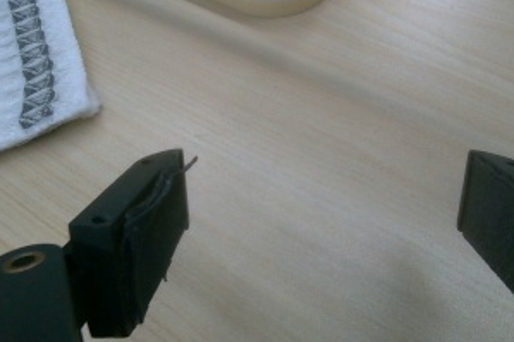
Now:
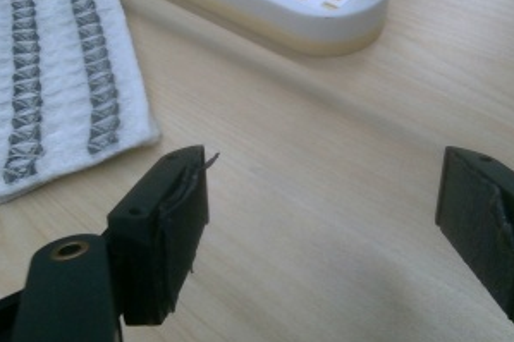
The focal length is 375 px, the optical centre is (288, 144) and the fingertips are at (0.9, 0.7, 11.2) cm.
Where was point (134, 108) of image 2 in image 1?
[71, 78]
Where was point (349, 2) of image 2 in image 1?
out of view
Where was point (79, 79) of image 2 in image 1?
[11, 52]
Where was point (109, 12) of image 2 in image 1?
out of view
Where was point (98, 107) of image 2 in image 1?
[32, 80]
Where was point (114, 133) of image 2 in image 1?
[48, 105]
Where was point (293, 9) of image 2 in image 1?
out of view
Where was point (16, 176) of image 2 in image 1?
out of view
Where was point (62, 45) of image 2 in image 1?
out of view
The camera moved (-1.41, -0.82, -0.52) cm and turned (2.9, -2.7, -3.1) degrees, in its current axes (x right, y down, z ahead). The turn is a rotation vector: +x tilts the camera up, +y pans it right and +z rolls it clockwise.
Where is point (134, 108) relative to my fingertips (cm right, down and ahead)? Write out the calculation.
Same point in image 1: (71, 78)
Lens distortion: small
Without the rotation = (71, 78) rotated by (-2.9, 2.7, 3.1) degrees = (99, 88)
Shift in x = 99 − 134 = -35 px
Pixels from centre = 99 − 288 = -189 px
Depth = (focal length × move right − pixels from centre × move ahead) / shift = (375 × (-1.41) − (-189) × (-0.52)) / (-35) = (-528.75 − 98.28) / (-35) = -627.03 / (-35) = 17.9 cm
Right of the camera = (x − centre x) × depth / focal length = (134 − 288) × 17.9 / 375 = -7.4 cm
Down from the camera = (y − centre y) × depth / focal length = (108 − 144) × 17.9 / 375 = -1.7 cm
Offset = (right, down, depth) − fingertips = (-7.4, -1.7, 17.9) − (0.9, 0.7, 11.2) = (-8.3, -2.4, 6.7) cm
Would the fingertips close on that exact spot? no
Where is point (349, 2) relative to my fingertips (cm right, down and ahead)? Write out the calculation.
Same point in image 1: out of view, so can't triangulate
Depth ≈ 17.6 cm
Right of the camera = (x − centre x) × depth / focal length = (349 − 288) × 17.6 / 375 = 2.9 cm
Down from the camera = (y − centre y) × depth / focal length = (2 − 144) × 17.6 / 375 = -6.7 cm
Offset = (right, down, depth) − fingertips = (2.9, -6.7, 17.6) − (0.9, 0.7, 11.2) = (2.0, -7.4, 6.4) cm
Would the fingertips close on that exact spot? no
